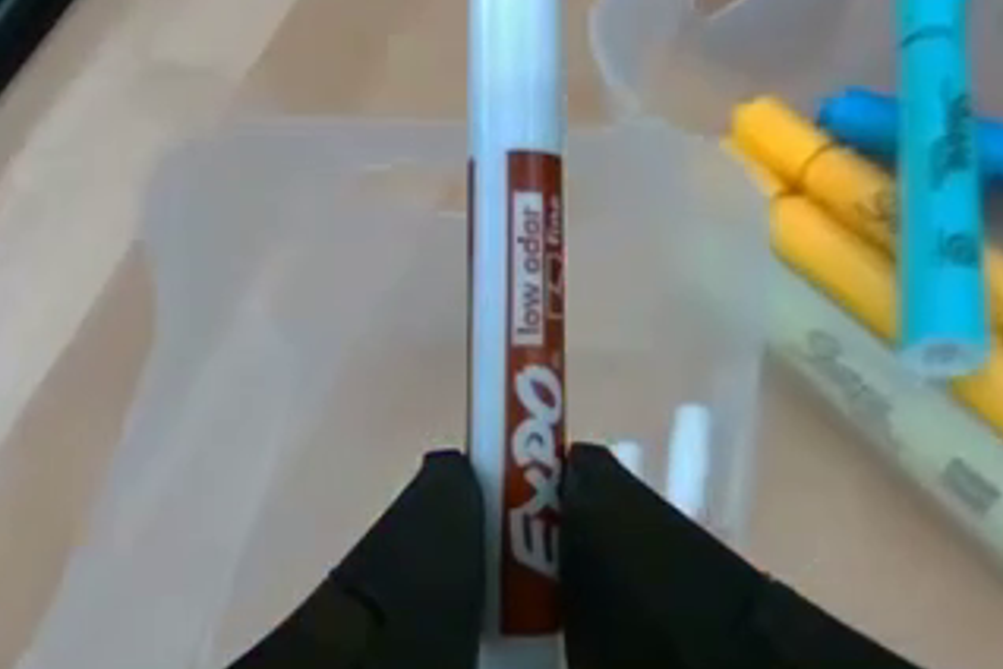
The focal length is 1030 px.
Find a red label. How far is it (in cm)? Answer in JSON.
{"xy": [531, 459], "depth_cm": 10.1}
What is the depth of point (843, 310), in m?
0.253
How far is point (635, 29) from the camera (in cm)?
24.5
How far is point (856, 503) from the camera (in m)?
0.245
